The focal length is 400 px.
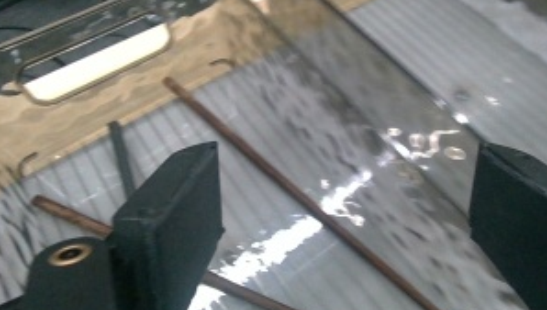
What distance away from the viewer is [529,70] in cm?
26.7

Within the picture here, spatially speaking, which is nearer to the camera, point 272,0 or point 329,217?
point 329,217

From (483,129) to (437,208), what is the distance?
120 mm

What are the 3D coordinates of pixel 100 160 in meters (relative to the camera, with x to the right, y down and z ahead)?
(-0.105, 0.003, 0.254)

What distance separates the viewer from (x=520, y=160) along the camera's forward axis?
0.083 metres

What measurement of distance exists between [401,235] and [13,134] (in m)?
0.224

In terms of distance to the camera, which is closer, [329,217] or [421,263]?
[421,263]

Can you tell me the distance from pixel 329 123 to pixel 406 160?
0.054m

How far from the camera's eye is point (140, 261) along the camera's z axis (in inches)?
2.76

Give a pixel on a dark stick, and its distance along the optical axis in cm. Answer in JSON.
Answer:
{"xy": [122, 158], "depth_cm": 25.1}

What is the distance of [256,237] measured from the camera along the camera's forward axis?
223 millimetres

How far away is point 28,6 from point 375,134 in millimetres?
1537

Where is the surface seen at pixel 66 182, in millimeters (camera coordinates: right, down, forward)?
(-122, 16, 248)

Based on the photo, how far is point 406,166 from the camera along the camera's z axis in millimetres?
161

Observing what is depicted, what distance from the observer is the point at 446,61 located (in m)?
0.277

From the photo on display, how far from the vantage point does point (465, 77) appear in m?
0.268

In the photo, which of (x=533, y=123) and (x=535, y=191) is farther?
(x=533, y=123)

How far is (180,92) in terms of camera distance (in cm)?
27.2
